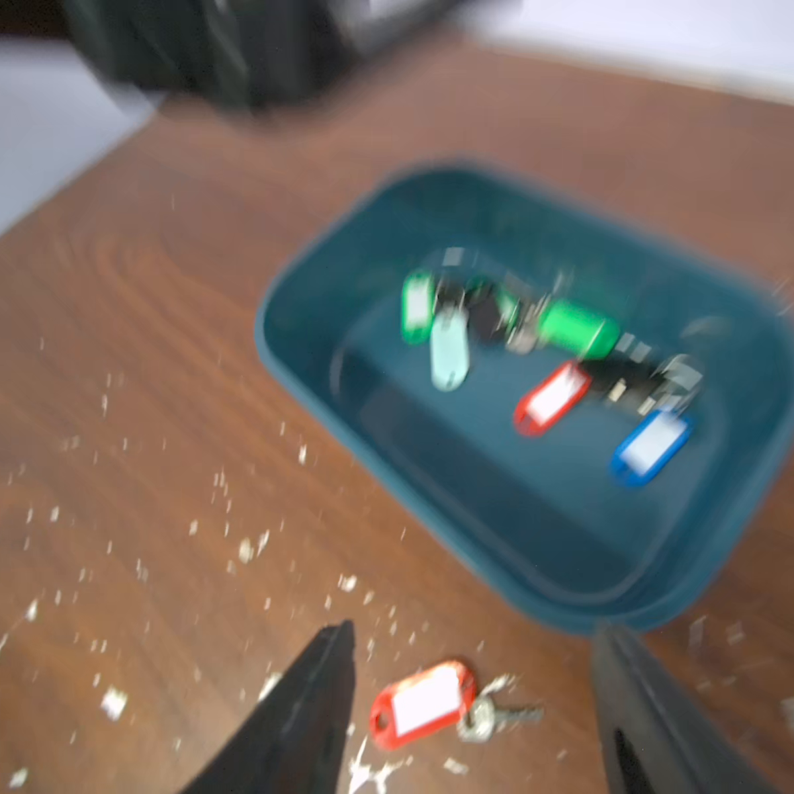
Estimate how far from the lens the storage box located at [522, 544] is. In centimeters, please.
22.6 cm
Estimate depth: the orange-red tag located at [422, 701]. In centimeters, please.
19.6 cm
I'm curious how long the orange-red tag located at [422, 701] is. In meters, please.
0.051 m
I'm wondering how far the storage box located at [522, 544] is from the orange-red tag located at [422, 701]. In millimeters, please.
80 mm
